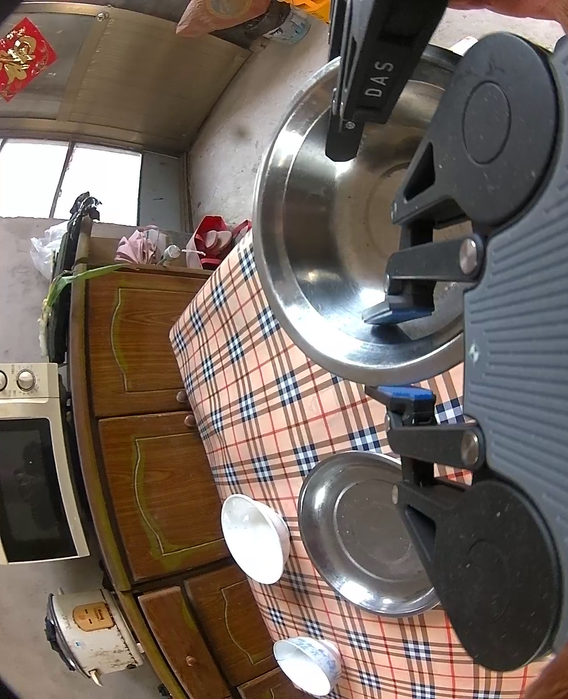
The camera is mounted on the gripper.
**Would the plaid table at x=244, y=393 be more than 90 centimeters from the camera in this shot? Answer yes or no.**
No.

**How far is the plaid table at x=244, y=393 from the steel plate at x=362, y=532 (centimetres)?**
28.9 centimeters.

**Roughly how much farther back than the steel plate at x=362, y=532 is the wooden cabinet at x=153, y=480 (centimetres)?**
29.1 centimeters.

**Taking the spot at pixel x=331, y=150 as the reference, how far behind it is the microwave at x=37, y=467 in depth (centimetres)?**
36.8 centimeters.

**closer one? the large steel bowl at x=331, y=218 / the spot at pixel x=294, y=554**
The large steel bowl at x=331, y=218.

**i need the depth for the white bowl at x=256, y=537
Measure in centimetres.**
48.2 centimeters.

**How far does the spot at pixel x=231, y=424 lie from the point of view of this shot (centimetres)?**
54.7 centimeters.

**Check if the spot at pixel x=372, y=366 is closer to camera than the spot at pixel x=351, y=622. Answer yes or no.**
Yes.

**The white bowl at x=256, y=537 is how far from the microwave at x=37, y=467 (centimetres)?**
52.0 centimeters.

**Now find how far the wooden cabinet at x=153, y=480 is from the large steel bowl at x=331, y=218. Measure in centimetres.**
67.0 centimeters.

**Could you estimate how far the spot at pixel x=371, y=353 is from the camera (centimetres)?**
15.3 centimeters.

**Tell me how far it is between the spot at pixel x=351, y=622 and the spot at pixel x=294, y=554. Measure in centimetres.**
14.6 centimeters.

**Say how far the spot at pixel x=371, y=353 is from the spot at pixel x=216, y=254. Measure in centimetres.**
116.2 centimeters.

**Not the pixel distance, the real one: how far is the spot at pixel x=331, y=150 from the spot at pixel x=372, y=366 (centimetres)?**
11.8 centimeters.

